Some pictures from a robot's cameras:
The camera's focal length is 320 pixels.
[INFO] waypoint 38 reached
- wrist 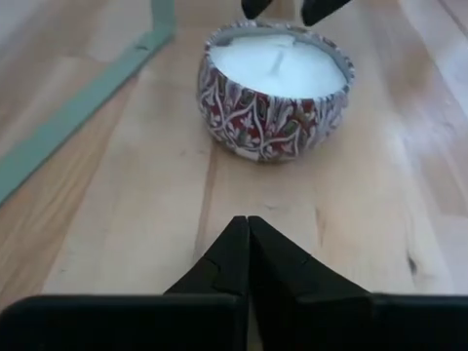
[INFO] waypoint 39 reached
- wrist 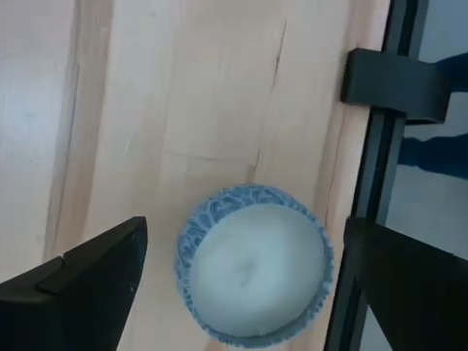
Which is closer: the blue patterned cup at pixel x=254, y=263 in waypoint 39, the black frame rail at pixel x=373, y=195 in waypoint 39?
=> the blue patterned cup
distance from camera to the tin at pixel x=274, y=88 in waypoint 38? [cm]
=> approx. 12.4 centimetres
